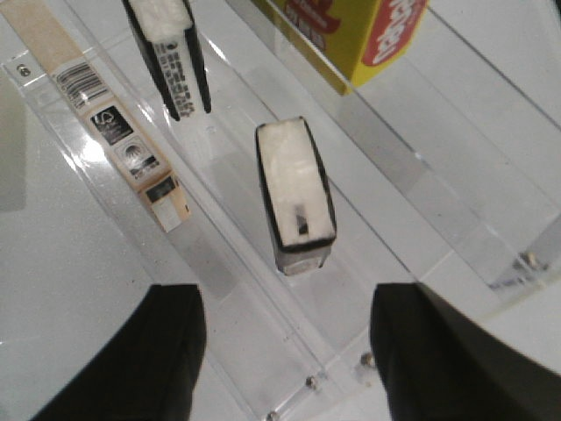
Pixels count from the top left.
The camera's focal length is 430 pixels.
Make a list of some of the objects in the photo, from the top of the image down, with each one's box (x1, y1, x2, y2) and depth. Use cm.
- yellow box: [252, 0, 429, 93], 15.9 cm
- clear plastic tray: [4, 0, 561, 420], 35.1 cm

